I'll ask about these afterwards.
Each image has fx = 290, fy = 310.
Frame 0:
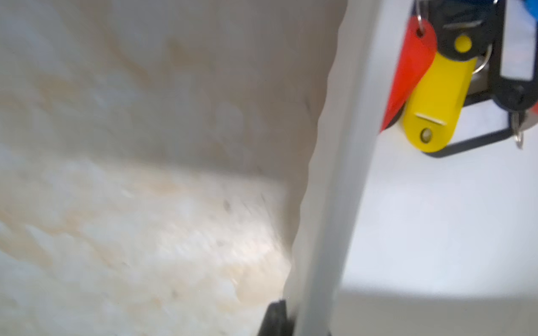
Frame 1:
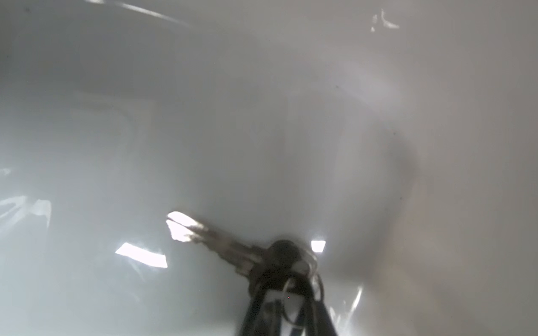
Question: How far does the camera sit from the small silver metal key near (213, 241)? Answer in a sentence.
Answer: Along the camera's viewing axis, the small silver metal key near (213, 241) is 10.0 cm out.

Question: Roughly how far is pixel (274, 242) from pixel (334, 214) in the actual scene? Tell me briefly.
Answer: Pixel (274, 242) and pixel (334, 214) are 2.3 cm apart.

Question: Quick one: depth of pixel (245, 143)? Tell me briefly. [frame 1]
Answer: The distance between the lens and pixel (245, 143) is 9.3 cm.

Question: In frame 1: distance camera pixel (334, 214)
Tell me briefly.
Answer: The camera sees pixel (334, 214) at a depth of 10.1 cm.

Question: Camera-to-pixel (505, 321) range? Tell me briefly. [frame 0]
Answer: The range from the camera to pixel (505, 321) is 13.0 cm.

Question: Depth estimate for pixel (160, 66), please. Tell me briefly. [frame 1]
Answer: The depth of pixel (160, 66) is 8.5 cm.

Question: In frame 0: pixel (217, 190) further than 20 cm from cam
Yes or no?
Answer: no

